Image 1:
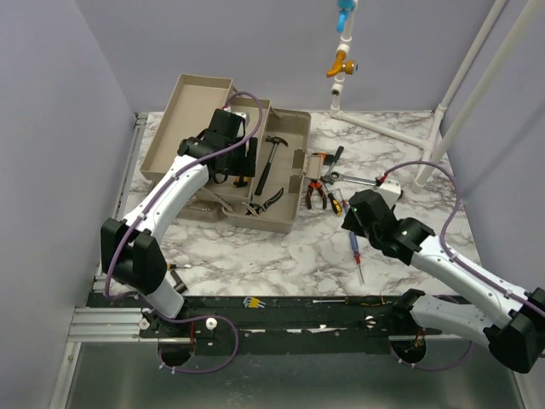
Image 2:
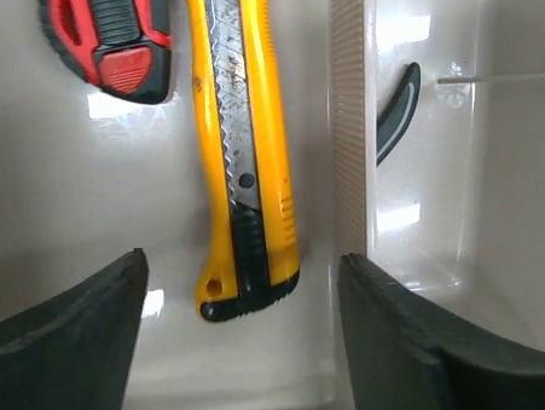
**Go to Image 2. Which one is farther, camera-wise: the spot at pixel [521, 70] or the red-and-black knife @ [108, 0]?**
the spot at pixel [521, 70]

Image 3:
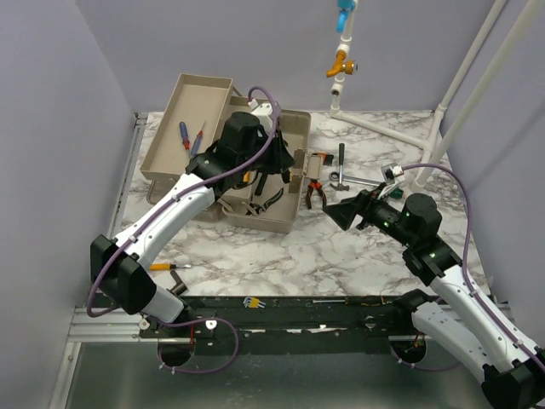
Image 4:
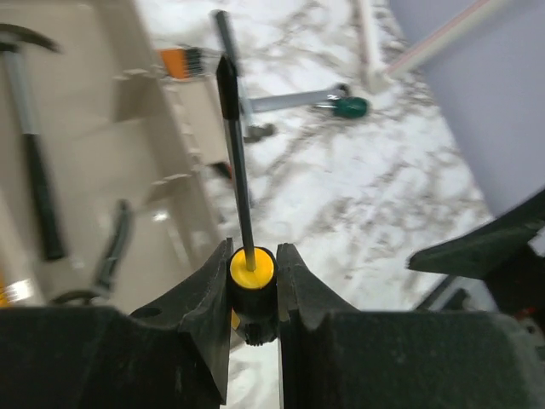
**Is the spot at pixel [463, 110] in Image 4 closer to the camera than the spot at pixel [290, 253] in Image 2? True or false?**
false

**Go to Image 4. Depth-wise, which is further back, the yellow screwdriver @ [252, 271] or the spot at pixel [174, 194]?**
the spot at pixel [174, 194]

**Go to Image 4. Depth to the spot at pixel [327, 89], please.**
roughly 52.4 cm

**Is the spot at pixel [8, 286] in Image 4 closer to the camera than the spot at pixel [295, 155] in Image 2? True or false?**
false

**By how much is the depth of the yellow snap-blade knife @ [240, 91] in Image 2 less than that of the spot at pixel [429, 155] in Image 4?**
45.7 cm

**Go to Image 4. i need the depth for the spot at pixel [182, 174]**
roughly 29.8 cm

